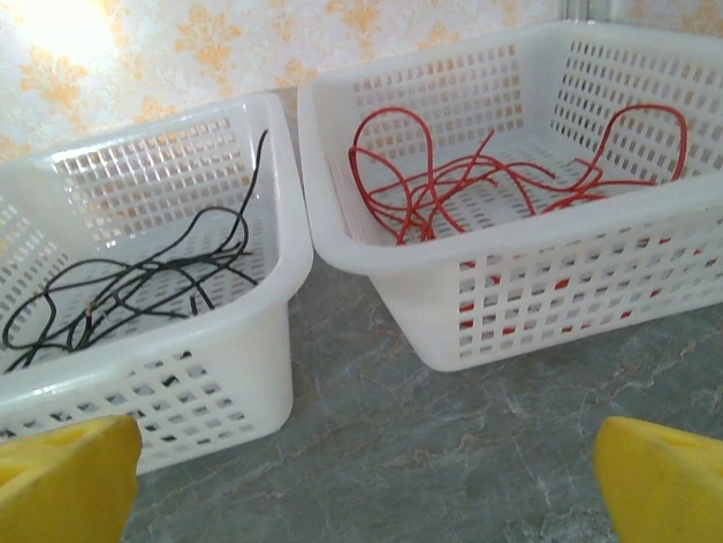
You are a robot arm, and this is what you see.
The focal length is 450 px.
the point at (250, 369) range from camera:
19.0 cm
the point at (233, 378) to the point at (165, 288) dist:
20.8 cm
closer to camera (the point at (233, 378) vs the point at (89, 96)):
the point at (233, 378)
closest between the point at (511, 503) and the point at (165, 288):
the point at (511, 503)
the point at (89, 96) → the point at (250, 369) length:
36.9 cm
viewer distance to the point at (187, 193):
45.0 cm
